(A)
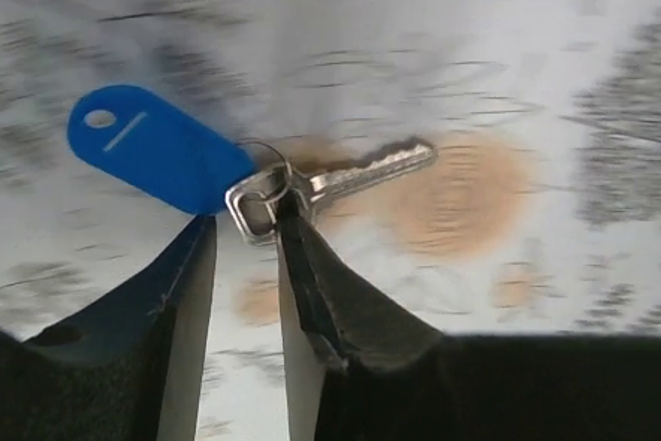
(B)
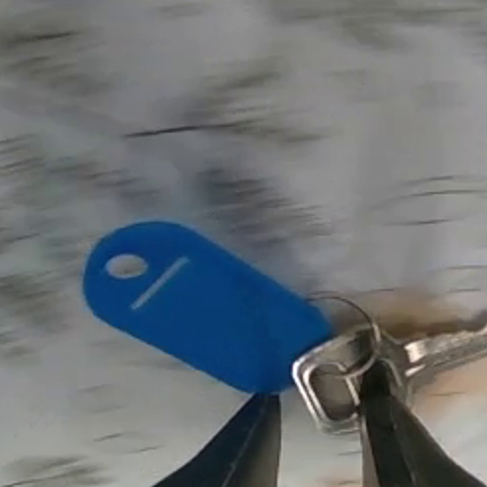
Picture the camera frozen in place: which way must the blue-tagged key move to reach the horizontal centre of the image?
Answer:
right
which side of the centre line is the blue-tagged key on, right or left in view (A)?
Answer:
left
